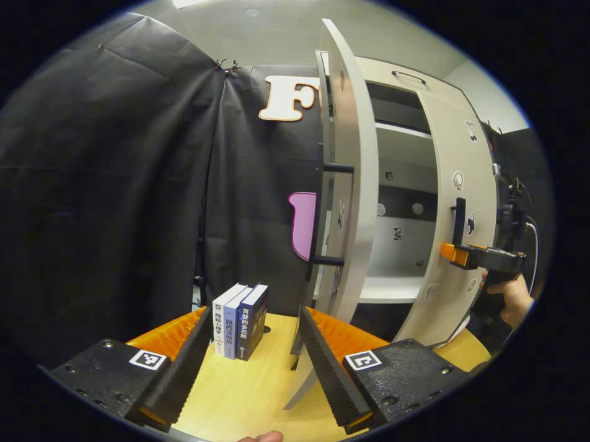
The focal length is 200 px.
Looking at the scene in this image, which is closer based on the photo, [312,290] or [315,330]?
[315,330]

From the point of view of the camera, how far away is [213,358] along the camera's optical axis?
42.7 cm

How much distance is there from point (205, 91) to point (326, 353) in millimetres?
905

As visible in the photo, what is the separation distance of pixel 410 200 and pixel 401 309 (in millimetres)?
451

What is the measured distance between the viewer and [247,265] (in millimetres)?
758

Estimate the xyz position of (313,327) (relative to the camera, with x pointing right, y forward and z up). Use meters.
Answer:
(0.015, 0.112, -0.077)

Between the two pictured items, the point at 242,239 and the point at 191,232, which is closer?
the point at 191,232

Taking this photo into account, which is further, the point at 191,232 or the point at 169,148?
the point at 191,232

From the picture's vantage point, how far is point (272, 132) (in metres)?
0.711

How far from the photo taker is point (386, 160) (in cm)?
63.1

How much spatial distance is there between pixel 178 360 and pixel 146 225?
0.546 m

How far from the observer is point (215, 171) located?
2.258 ft

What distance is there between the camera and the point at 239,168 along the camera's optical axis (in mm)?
725

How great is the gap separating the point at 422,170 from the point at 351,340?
76.0 cm

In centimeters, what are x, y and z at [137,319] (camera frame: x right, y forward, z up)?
(-49.4, 41.8, -37.5)

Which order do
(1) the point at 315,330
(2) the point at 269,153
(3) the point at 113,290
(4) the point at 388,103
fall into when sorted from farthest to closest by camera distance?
(2) the point at 269,153 > (4) the point at 388,103 > (3) the point at 113,290 > (1) the point at 315,330

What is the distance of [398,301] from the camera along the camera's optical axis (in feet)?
1.261

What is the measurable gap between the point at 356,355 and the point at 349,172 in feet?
0.531

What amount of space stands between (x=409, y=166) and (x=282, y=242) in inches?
23.33

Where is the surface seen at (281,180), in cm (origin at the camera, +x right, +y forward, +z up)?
(-4.9, 72.6, 17.2)

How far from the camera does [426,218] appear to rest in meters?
0.628

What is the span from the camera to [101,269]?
301 mm

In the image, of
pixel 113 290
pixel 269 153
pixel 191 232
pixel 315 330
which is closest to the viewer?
pixel 315 330
